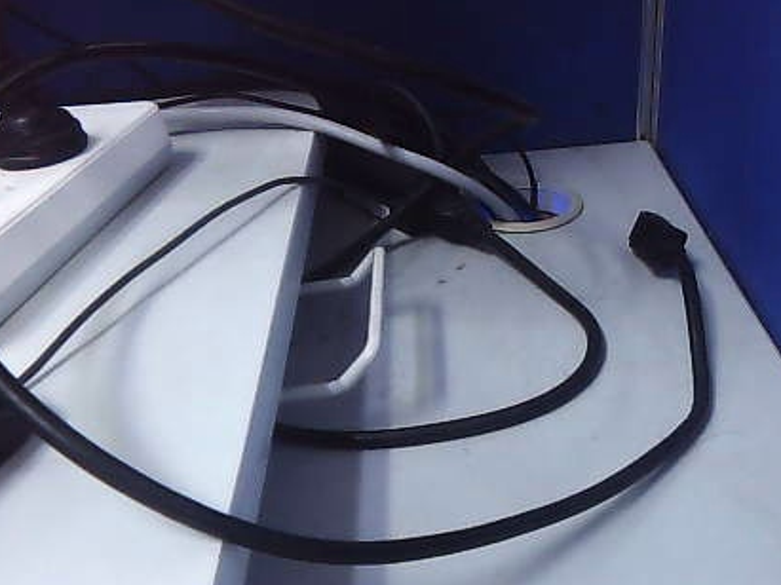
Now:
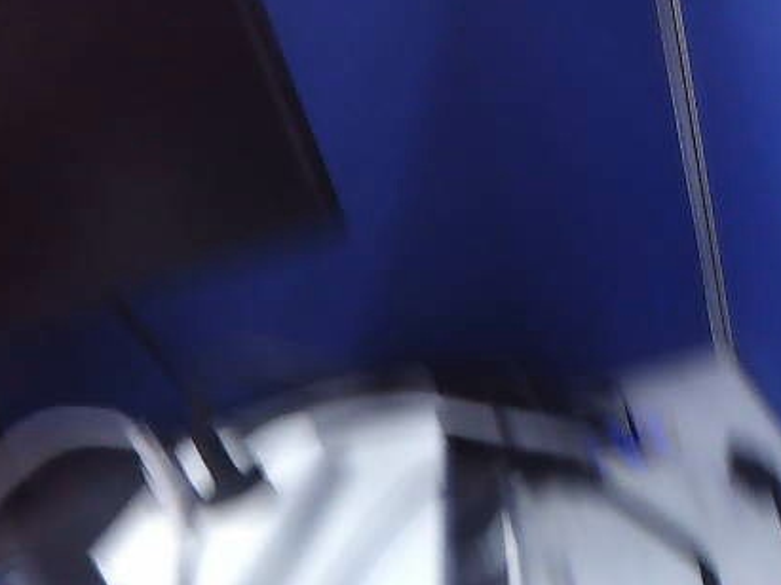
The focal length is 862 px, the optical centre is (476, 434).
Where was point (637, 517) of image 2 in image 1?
[525, 278]
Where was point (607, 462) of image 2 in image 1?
[501, 223]
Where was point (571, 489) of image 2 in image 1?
[455, 250]
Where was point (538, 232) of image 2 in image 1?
out of view
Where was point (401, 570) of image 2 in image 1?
[240, 259]
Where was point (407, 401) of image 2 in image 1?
[283, 116]
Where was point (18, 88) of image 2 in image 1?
out of view
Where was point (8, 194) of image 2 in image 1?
out of view
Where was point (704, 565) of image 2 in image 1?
[590, 325]
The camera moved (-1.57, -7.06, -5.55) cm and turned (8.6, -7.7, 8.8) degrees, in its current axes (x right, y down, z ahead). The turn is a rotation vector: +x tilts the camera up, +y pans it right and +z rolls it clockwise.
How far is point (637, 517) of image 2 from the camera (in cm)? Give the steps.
Match in image 1: (525, 278)
Lens distortion: small
Without the rotation = (525, 278) rotated by (-8.6, 7.7, -8.8) degrees = (626, 393)
Parallax in y = 393 - 517 = -124 px
Pixels from centre = 393 - 434 = -41 px
Depth = (focal length × move down - pixels from centre × move ahead) / parallax = (862 × (-7.06) - (-41) × (-5.55)) / (-124) = (-6085.72 - 227.55) / (-124) = -6313.27 / (-124) = 50.9 cm
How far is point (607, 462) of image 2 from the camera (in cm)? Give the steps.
Match in image 1: (501, 223)
Lens distortion: small
Without the rotation = (501, 223) rotated by (-8.6, 7.7, -8.8) degrees = (593, 344)
Parallax in y = 344 - 462 = -118 px
Pixels from centre = 344 - 434 = -90 px
Depth = (focal length × move down - pixels from centre × move ahead) / parallax = (862 × (-7.06) - (-90) × (-5.55)) / (-118) = (-6085.72 - 499.5) / (-118) = -6585.22 / (-118) = 55.8 cm
